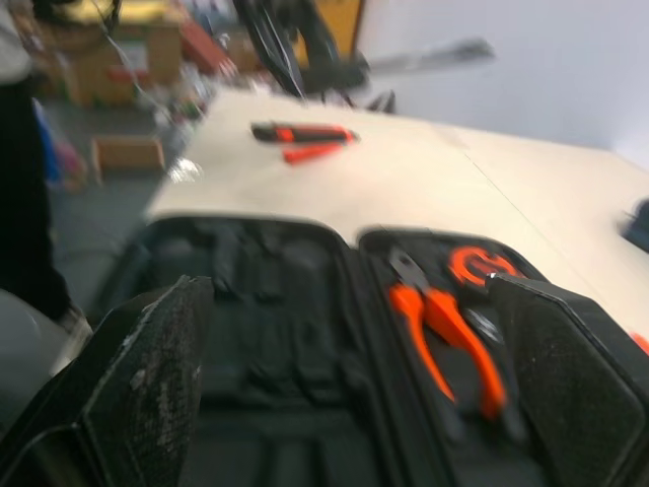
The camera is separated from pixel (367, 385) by 19.9 cm.
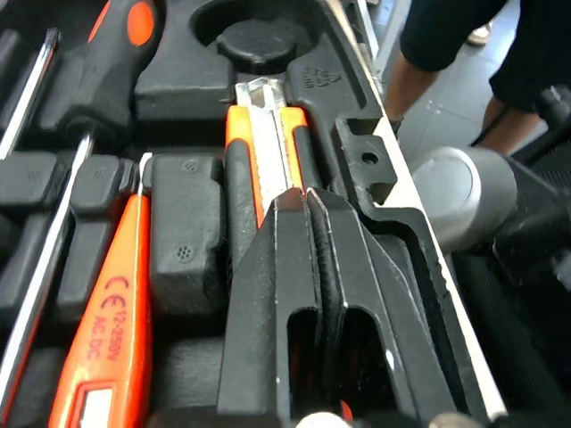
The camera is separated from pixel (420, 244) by 9.6 cm.
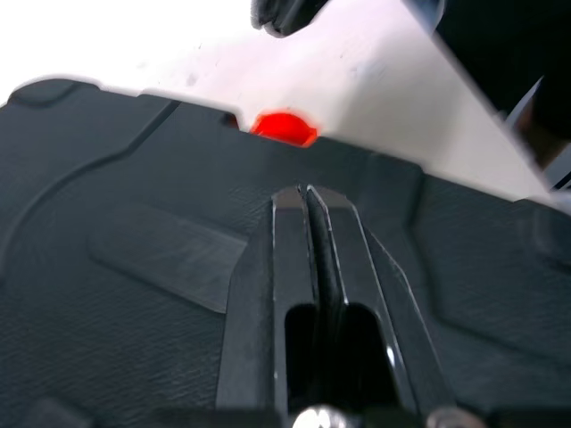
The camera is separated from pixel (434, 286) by 12.4 cm.
